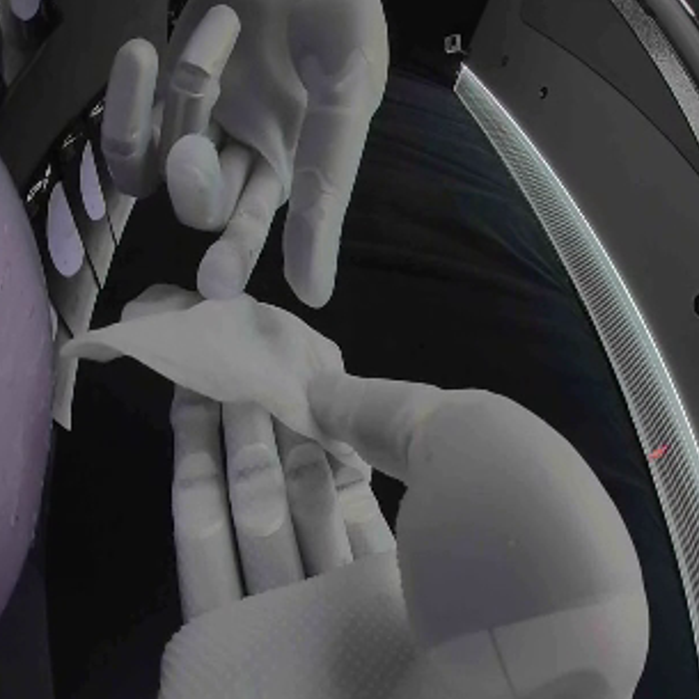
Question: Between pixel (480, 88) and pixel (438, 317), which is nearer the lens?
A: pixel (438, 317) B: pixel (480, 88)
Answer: A

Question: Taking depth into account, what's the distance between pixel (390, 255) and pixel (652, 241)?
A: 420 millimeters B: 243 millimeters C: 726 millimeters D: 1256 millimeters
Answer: D

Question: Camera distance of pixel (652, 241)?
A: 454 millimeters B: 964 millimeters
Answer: B

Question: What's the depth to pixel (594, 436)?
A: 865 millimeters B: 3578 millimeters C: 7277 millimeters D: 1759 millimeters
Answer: A

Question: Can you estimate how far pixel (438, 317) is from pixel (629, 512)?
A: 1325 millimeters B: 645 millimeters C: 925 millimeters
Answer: C

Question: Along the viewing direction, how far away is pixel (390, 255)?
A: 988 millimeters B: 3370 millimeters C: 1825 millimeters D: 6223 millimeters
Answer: A

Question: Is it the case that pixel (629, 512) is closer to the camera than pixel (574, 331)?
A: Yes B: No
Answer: A

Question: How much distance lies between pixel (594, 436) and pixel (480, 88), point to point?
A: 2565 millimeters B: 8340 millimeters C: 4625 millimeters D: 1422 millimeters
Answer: A

